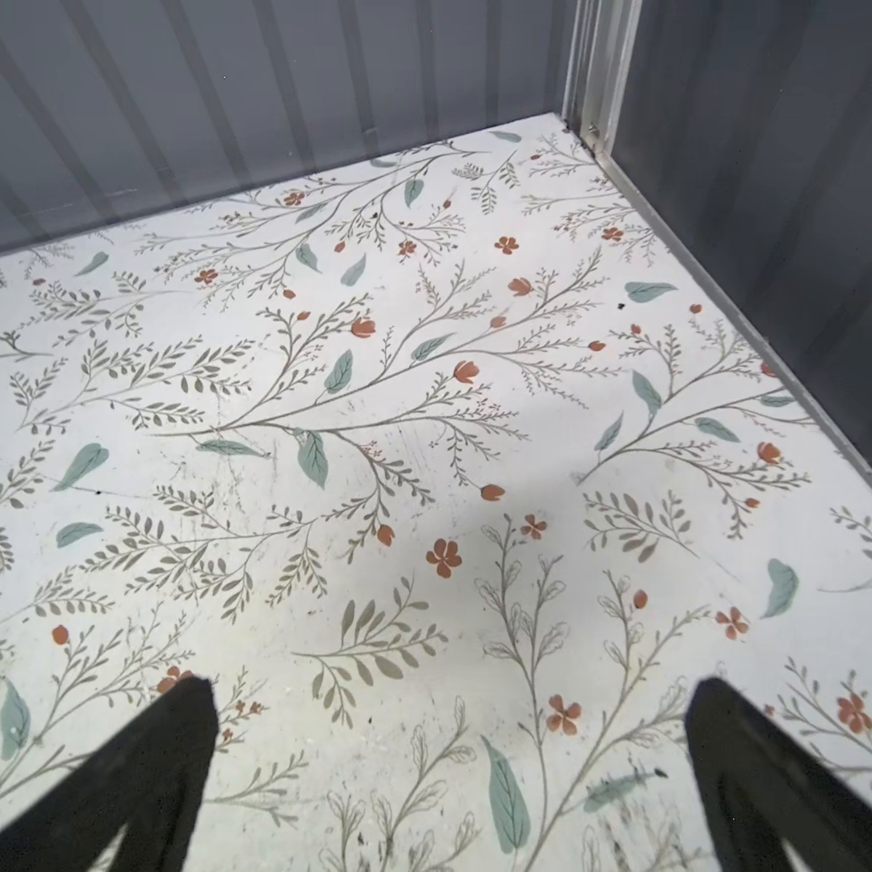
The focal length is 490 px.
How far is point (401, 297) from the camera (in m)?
0.326
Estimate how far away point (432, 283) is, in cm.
33.0
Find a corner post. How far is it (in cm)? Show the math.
Location: (599, 67)
Endpoints: (567, 68), (626, 79)
Size in the image = sqrt((626 - 567)^2 + (79 - 68)^2) = 60 px
Physical size: about 5.2 cm
Depth = focal length * physical size / size in the image = 490 * 5.2 / 60 = 42.5 cm
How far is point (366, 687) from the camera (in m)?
0.210
